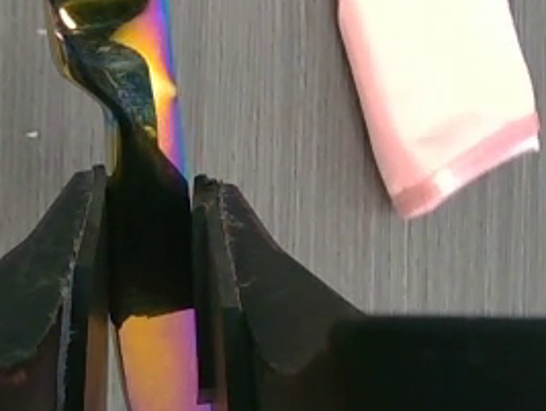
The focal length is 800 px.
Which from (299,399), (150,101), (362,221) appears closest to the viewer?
(299,399)

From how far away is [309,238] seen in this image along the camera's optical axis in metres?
0.32

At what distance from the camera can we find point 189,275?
0.448 feet

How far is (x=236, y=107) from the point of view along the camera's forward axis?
0.976 ft

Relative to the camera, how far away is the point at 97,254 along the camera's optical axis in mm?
113

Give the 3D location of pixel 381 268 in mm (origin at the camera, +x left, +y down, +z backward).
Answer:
(-43, 25, -340)

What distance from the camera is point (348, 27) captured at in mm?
305

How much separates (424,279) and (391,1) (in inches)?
4.69

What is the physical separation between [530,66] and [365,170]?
102mm

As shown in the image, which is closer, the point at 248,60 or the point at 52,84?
the point at 52,84

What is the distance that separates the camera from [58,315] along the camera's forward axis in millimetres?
87

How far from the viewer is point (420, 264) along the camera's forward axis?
350mm

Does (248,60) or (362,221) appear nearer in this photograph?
(248,60)

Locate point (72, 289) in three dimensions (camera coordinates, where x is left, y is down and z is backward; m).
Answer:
(0.024, 0.010, -0.096)

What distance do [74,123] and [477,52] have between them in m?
0.16

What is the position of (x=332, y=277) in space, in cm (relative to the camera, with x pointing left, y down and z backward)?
(-2.3, 2.7, -32.8)

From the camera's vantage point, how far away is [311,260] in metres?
0.32

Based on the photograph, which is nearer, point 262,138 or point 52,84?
point 52,84

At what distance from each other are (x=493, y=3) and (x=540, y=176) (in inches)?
3.62

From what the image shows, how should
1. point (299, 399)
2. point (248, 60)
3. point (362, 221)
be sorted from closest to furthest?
point (299, 399) → point (248, 60) → point (362, 221)

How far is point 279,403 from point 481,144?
0.875 feet

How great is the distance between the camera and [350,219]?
1.082ft

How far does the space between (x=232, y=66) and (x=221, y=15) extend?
19 mm
